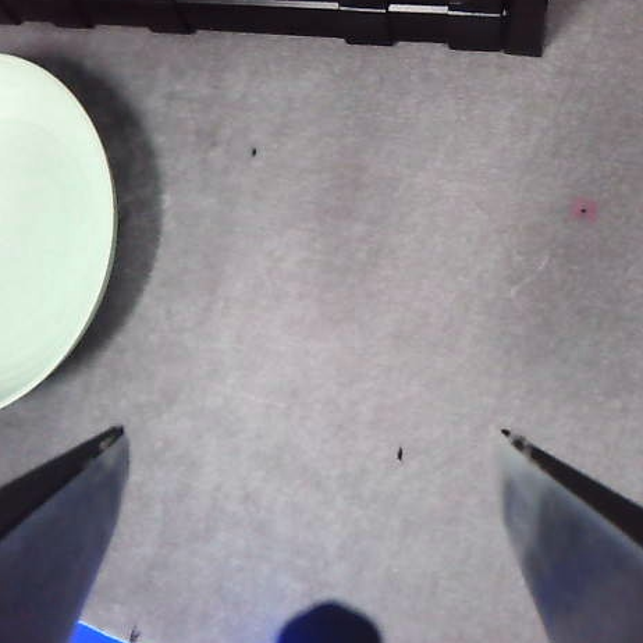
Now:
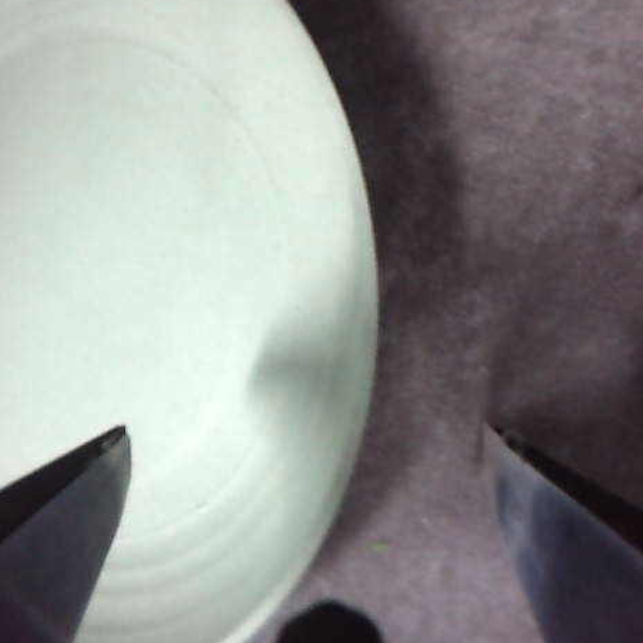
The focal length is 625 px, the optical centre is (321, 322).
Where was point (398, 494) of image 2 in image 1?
[146, 286]
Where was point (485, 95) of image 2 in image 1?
[156, 120]
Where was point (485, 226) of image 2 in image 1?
[163, 168]
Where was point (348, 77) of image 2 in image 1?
[106, 121]
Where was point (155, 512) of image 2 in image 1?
[36, 331]
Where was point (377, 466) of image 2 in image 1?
[136, 277]
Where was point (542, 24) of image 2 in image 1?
[172, 93]
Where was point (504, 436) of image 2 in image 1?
on the gripper
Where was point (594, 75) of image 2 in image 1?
[191, 107]
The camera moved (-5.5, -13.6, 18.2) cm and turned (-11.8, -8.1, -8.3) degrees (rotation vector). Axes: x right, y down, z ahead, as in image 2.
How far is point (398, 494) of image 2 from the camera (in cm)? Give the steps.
Same point in image 1: (146, 286)
Lens distortion: small
With the camera's turn undone = (146, 286) rotated by (11.8, 8.1, 8.3) degrees = (250, 137)
Parallax in y = 137 - 494 = -357 px
Pixels from centre = 137 - 322 = -185 px
Depth = (focal length * move down - pixels from centre * move ahead) / parallax = (625 * (-13.6) - (-185) * 18.2) / (-357) = (-8500 - (-3367)) / (-357) = -5133 / (-357) = 14.4 cm
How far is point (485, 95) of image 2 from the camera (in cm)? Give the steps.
Same point in image 1: (156, 120)
Lens distortion: small
With the camera's turn undone = (156, 120) rotated by (11.8, 8.1, 8.3) degrees = (279, -45)
Parallax in x = 279 - 485 = -206 px
Pixels from centre = 279 - 321 = -42 px
Depth = (focal length * move right - pixels from centre * move ahead) / parallax = (625 * (-5.5) - (-42) * 18.2) / (-206) = (-3437.5 - (-764.4)) / (-206) = -2673.1 / (-206) = 13.0 cm
